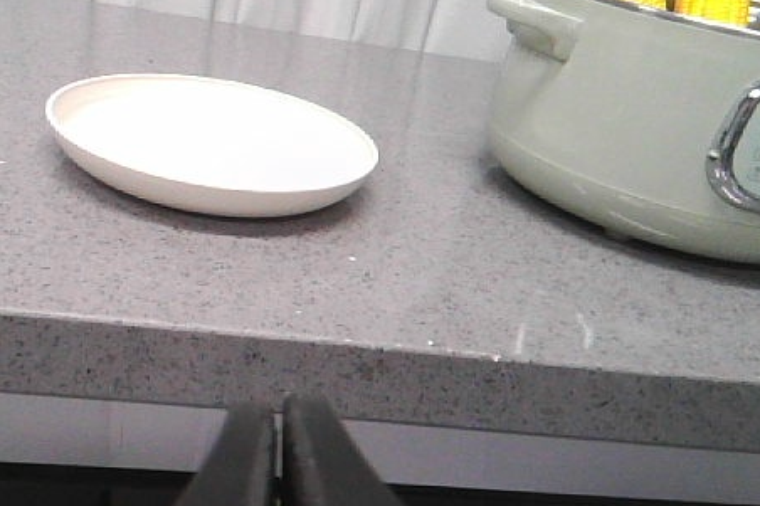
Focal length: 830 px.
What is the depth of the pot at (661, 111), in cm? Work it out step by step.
Real size ≈ 12.4 cm
Opposite edges: (643, 239), (675, 14)
Size in pixels = √((675 − 643)² + (239 − 14)²) = 227 px
Depth = focal length × real size ÷ size in pixels = 830 × 12.4 ÷ 227 = 45.3 cm
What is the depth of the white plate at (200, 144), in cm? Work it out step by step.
Real size ≈ 18.7 cm
Opposite edges: (50, 123), (371, 169)
Size in pixels = √((371 − 50)² + (169 − 123)²) = 324 px
Depth = focal length × real size ÷ size in pixels = 830 × 18.7 ÷ 324 = 47.9 cm
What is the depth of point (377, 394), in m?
0.37
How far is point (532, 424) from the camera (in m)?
0.38
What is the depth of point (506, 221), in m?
0.51
